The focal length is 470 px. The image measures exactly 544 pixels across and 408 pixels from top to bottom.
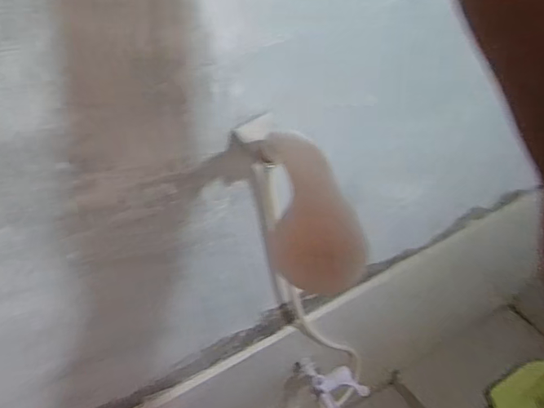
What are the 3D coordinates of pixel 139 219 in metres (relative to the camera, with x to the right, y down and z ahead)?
(-0.145, 0.017, 0.506)

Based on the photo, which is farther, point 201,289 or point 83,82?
point 201,289

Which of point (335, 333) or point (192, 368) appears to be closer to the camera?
point (192, 368)

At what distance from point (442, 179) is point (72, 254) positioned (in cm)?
53.5

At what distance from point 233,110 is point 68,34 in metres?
0.170

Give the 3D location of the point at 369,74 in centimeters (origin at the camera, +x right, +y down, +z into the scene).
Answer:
(13.8, -18.4, 68.0)

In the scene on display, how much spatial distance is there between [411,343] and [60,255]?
37.46 inches

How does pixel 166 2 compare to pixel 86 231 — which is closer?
pixel 166 2

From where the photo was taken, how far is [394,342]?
3.972 ft

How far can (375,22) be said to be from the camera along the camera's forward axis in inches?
24.93

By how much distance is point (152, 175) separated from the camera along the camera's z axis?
46.6 centimetres

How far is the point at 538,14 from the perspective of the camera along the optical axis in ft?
0.510

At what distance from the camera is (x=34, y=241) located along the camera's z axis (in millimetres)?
444

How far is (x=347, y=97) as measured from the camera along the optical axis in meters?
0.725

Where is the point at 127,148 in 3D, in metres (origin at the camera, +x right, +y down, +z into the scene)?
(-0.132, -0.051, 0.423)

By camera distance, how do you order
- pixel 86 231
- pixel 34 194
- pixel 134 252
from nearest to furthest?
pixel 34 194 < pixel 86 231 < pixel 134 252

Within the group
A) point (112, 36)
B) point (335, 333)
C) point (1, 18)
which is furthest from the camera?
point (335, 333)

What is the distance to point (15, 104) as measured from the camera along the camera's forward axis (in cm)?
34.0

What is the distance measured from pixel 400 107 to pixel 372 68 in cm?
6.8

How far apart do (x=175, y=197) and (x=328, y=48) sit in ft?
1.165

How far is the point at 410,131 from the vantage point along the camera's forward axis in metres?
0.685

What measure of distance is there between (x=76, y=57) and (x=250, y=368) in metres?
1.170

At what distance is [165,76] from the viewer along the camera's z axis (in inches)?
15.41
